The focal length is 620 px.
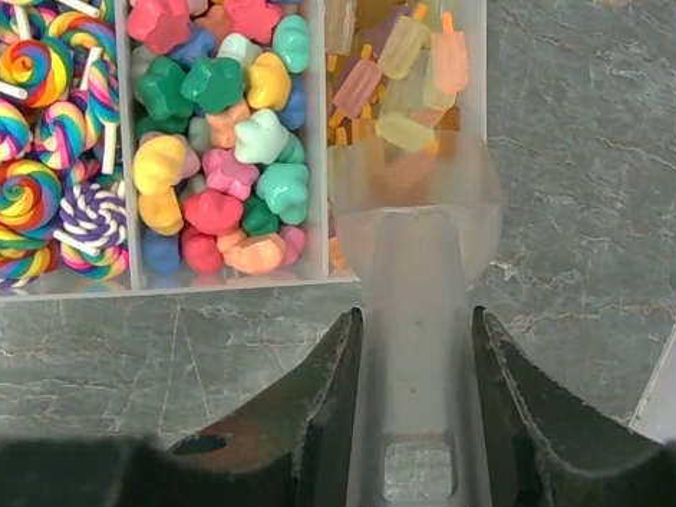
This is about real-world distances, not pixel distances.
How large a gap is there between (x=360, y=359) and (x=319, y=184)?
0.150 meters

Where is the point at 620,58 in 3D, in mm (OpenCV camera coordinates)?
(164, -114, 340)

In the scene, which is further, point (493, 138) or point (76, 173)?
point (493, 138)

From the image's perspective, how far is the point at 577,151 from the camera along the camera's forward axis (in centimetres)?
33.9

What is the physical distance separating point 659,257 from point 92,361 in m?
0.316

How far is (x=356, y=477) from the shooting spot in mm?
109

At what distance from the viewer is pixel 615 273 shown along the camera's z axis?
353 millimetres

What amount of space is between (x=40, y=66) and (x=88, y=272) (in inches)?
3.00

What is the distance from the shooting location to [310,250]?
26.5 cm

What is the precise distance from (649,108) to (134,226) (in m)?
0.291

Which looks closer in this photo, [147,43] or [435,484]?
[435,484]

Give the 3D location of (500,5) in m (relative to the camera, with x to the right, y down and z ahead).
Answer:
(0.086, -0.132, 0.320)

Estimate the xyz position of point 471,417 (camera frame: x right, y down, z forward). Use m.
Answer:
(0.026, 0.032, 0.119)

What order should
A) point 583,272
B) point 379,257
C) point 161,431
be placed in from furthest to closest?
point 583,272 > point 161,431 > point 379,257

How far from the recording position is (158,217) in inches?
9.94

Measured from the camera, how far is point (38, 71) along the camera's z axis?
9.33 inches

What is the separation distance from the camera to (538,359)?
1.132ft

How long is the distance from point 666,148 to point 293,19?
23.9 cm

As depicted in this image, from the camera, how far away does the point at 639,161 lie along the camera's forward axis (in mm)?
349

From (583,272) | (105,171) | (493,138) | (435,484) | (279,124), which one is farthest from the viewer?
(583,272)

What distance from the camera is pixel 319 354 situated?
0.378 ft

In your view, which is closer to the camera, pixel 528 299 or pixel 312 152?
pixel 312 152

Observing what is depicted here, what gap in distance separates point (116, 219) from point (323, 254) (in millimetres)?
80
